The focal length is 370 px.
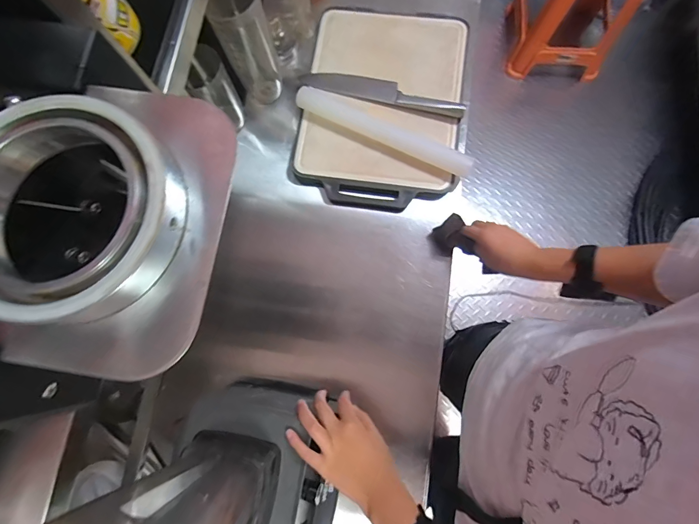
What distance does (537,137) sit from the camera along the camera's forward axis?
1.513m

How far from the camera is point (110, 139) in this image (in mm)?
193

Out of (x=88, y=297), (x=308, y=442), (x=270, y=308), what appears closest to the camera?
(x=88, y=297)

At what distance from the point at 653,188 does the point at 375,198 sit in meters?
1.316

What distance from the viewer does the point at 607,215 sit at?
142.5 cm

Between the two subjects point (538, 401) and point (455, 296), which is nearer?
point (538, 401)

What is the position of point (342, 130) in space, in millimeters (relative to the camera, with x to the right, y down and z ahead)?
(-13, -250, 695)

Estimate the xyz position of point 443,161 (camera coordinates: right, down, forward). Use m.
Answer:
(0.168, -0.179, 0.653)

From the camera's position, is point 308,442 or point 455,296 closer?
point 308,442

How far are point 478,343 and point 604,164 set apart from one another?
1.314 metres

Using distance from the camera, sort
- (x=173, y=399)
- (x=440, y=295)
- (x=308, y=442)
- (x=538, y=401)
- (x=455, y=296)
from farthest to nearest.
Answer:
1. (x=455, y=296)
2. (x=173, y=399)
3. (x=440, y=295)
4. (x=308, y=442)
5. (x=538, y=401)

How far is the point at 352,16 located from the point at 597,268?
64.8 centimetres

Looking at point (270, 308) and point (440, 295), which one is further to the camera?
point (270, 308)

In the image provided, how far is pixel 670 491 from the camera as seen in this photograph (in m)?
0.204

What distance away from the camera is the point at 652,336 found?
276mm

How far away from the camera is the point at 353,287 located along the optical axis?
3.679ft

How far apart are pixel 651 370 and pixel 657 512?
0.091 m

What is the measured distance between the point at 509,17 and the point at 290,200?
138.0 cm

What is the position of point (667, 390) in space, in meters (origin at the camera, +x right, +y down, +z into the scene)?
(0.206, 0.083, 0.237)

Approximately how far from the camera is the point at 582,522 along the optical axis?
0.822 ft

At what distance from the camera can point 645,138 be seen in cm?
146.4

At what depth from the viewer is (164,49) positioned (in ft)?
1.385

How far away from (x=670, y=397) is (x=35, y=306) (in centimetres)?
36.4
